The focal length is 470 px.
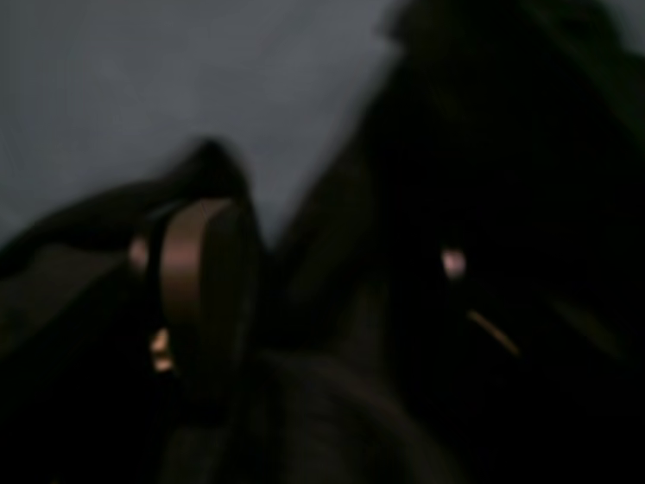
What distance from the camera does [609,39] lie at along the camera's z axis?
95mm

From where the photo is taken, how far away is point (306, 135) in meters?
0.138

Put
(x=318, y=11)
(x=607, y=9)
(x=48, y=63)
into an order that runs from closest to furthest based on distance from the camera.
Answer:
(x=607, y=9), (x=318, y=11), (x=48, y=63)

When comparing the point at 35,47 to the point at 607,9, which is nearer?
the point at 607,9

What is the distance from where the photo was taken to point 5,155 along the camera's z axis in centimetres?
20.2

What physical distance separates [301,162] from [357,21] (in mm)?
41

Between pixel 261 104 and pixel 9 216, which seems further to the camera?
pixel 9 216

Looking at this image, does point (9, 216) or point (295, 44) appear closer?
point (295, 44)

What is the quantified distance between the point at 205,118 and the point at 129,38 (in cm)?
4.9

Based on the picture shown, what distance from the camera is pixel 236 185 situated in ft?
0.480

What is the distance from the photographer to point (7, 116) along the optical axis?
0.202m

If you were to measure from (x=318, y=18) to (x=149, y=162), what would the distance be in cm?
7.3

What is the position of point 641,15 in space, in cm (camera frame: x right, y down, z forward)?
(6.6, -4.7, 10.2)

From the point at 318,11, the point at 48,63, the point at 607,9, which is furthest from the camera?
the point at 48,63

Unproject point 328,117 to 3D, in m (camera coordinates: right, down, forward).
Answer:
(0.002, -0.035, 0.135)

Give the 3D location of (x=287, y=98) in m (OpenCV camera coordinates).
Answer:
(-0.011, -0.042, 0.141)

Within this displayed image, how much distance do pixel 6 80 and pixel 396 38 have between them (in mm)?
175

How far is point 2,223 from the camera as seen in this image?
0.202 metres

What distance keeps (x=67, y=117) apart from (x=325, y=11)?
111mm

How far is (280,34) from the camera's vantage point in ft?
0.468

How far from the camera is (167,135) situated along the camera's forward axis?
159 mm

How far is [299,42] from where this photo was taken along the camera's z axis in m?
0.140
